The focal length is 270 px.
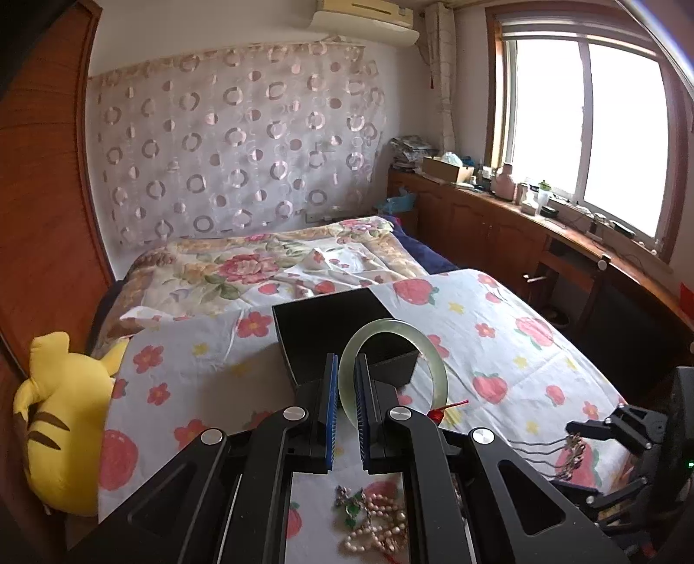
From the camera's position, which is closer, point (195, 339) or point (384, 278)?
point (195, 339)

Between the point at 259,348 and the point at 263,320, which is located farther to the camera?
the point at 263,320

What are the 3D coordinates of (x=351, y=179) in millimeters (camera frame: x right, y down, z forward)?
(37, -934, 2018)

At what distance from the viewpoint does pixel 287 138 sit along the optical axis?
1.707 metres

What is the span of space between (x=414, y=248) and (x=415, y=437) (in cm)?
125.4

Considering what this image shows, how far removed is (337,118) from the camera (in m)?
1.740

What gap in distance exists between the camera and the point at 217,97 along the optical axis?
132.4 cm

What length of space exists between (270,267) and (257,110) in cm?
131.8

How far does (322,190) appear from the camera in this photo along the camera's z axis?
2.038 metres

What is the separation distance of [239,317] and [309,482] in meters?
0.262

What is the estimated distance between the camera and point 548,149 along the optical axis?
4.105 ft

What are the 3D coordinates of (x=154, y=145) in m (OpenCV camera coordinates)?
(-1.364, -1.060, 1.298)

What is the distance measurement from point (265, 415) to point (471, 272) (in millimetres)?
470

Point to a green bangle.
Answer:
[393, 369]

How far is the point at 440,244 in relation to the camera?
71.39 inches

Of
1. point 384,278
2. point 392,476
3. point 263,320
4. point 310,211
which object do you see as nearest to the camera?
point 392,476

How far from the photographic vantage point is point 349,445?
0.740 ft

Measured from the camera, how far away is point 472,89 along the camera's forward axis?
1.456 m
